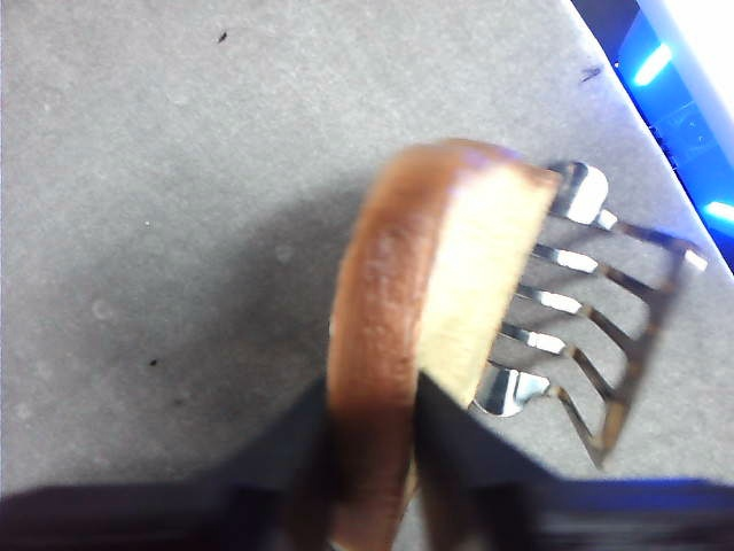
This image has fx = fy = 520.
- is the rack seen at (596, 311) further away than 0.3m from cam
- no
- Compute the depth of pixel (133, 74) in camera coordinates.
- From where the picture was taken, pixel (133, 74) is about 0.257m away.
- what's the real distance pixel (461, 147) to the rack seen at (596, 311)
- A string stretched from pixel (461, 147) to the rack seen at (596, 311) would measure 0.140m.
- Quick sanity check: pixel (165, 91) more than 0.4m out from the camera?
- no
